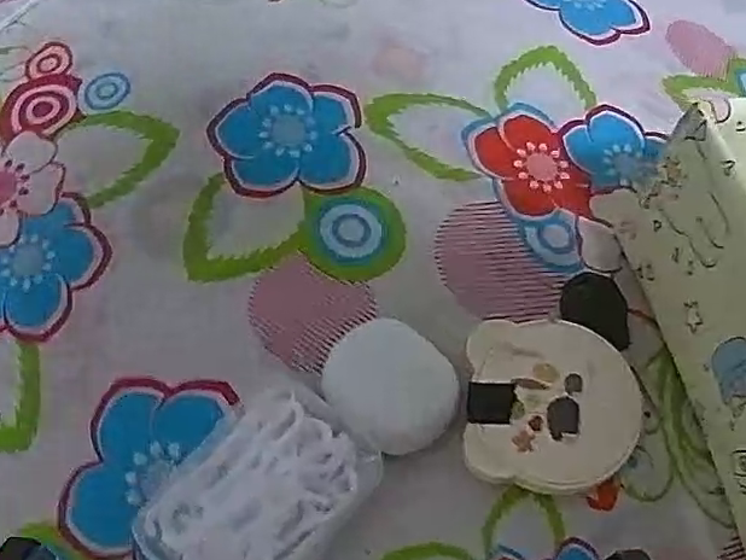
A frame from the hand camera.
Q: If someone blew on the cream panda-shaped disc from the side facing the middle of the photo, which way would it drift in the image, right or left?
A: right
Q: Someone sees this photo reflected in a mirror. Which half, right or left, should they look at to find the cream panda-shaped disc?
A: left
